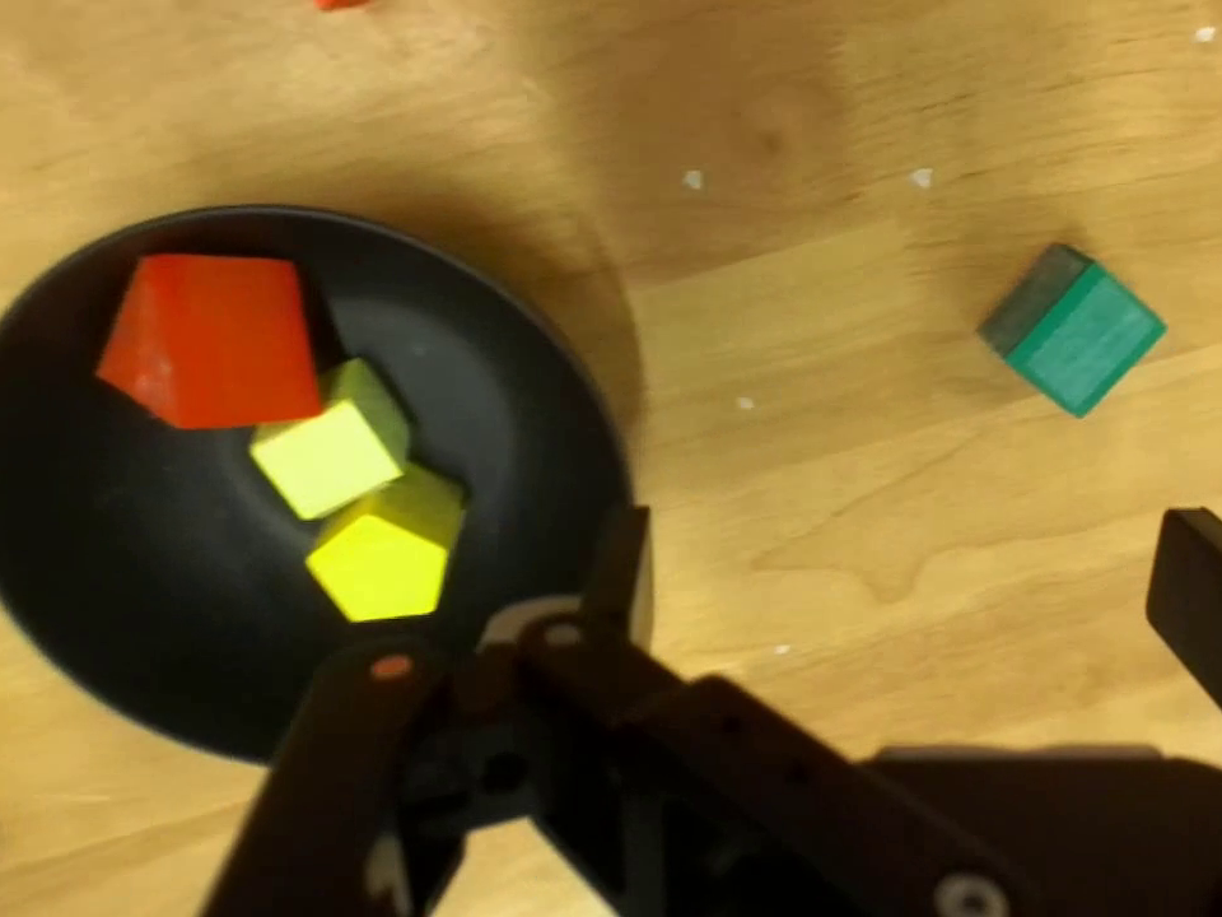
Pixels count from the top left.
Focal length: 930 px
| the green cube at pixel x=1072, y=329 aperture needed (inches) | 2 |
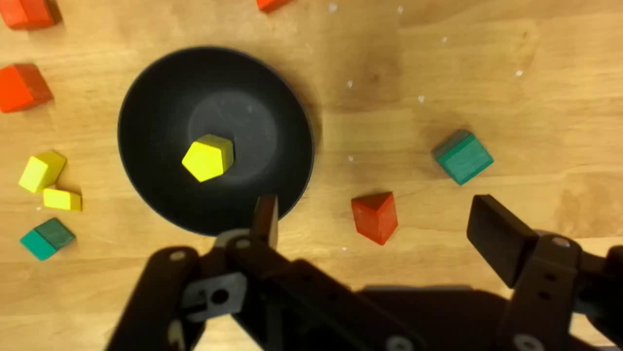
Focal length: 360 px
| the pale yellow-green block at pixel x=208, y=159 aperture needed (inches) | 2 |
